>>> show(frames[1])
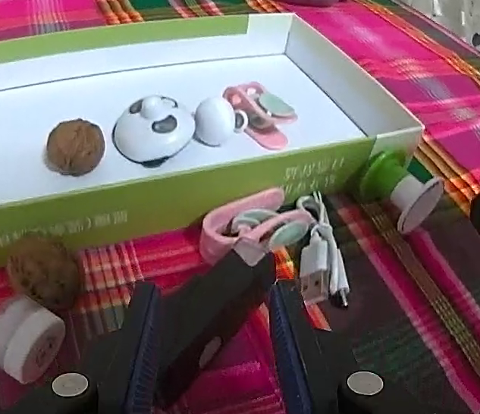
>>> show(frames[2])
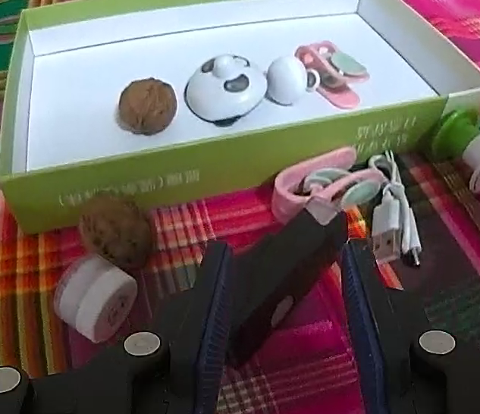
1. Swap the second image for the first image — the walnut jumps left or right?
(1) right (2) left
(2) left
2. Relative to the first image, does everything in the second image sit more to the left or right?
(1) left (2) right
(2) right
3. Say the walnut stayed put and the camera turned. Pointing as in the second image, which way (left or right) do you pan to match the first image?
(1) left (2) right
(2) right
